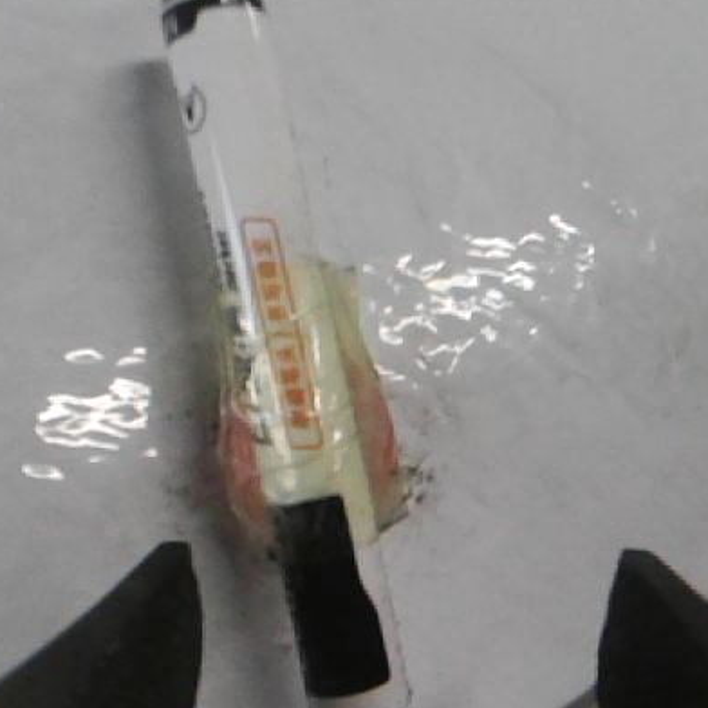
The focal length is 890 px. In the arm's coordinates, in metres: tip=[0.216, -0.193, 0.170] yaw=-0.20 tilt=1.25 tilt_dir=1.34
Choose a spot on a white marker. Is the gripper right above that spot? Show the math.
White marker: at (289, 329)
Going straight down, the gripper lands at: (389, 673)
Offset right in the image ≈ -0.020 m
Offset up in the image ≈ 0.029 m
Image right, in the arm's axes = (cos(yaw), sin(yaw)) = (cos(-0.20), sin(-0.20)) = (0.980, -0.199)
Image up, in the arm's axes = (-sin(yaw), cos(yaw)) = (0.199, 0.980)
Move = offset right * image right + offset up * image up = -0.020 * (0.980, -0.199) + 0.029 * (0.199, 0.980) = (-0.014, 0.032) m
Goal = tip + move = (0.216, -0.193) + (-0.014, 0.032) = (0.202, -0.161) m
Length of the move = sqrt((-0.014)^2 + 0.032^2) = 0.035 m
Lined up (within 0.02 m)? 0.035 >= 0.02, so no
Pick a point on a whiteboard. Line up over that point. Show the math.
Whiteboard: at (654, 206)
Going straight down, the gripper lands at: (389, 673)
Offset right in the image ≈ 0.058 m
Offset up in the image ≈ 0.116 m
Image right, in the arm's axes = (cos(yaw), sin(yaw)) = (cos(-0.20), sin(-0.20)) = (0.980, -0.199)
Image up, in the arm's axes = (-sin(yaw), cos(yaw)) = (0.199, 0.980)
Move = offset right * image right + offset up * image up = 0.058 * (0.980, -0.199) + 0.116 * (0.199, 0.980) = (0.080, 0.102) m
Goal = tip + move = (0.216, -0.193) + (0.080, 0.102) = (0.296, -0.091) m
Length of the move = sqrt(0.080^2 + 0.102^2) = 0.130 m
Already lined up (within 0.02 m)? 0.130 >= 0.02, so no
